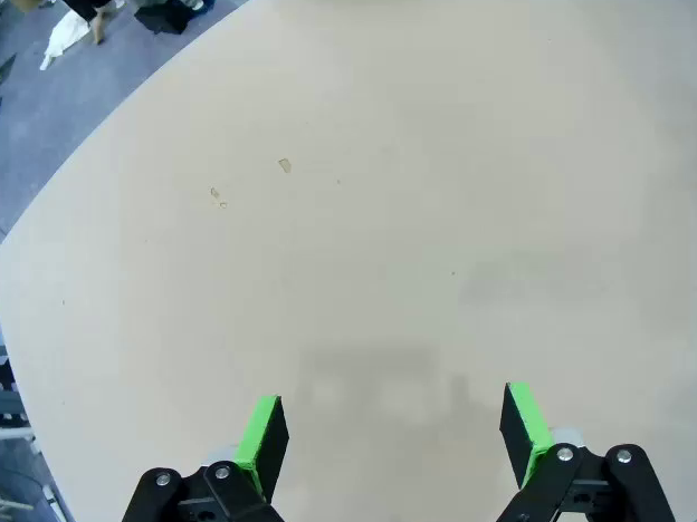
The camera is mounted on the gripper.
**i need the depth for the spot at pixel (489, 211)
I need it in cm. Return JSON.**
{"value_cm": 24.3}

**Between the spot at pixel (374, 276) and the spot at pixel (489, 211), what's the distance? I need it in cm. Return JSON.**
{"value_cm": 8.4}

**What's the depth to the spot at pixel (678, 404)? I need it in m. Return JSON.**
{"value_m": 0.191}

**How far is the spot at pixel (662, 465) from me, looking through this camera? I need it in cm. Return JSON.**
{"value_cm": 18.4}

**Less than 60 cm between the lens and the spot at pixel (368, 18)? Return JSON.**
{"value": true}

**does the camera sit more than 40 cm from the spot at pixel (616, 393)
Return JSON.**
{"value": false}

